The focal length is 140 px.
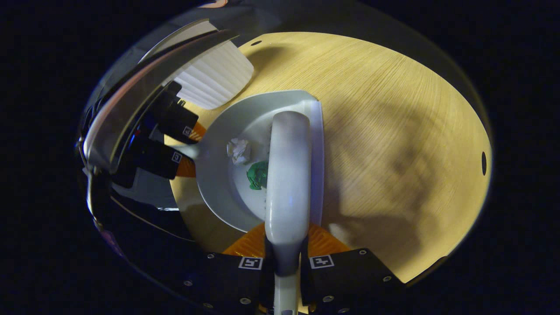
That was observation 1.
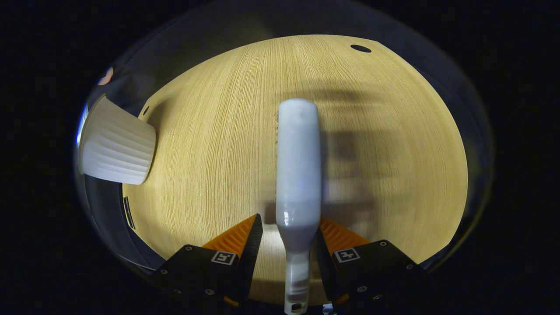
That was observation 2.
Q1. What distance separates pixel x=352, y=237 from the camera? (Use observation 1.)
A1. Pixel x=352, y=237 sits about 6.2 inches away.

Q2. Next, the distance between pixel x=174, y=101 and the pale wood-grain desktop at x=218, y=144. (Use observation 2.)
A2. 10.6 inches

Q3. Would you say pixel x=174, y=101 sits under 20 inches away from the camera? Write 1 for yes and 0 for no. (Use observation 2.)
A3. 1

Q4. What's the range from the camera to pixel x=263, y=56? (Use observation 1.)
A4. Close to 14.0 inches.

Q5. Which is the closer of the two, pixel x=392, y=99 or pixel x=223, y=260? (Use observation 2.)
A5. Closer: pixel x=223, y=260

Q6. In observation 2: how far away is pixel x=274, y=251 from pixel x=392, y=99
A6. roughly 11.2 inches

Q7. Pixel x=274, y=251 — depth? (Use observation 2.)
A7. Approximately 5.4 inches.

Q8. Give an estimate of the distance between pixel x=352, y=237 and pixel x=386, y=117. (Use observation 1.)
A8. It's about 8.8 inches.

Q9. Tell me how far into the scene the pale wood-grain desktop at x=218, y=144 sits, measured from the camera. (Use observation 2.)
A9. 7.3 inches from the camera.

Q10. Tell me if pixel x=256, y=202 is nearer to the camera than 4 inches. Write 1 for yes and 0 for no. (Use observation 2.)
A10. 0

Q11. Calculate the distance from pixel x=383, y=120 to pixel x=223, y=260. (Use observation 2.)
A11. My estimate is 8.9 inches.

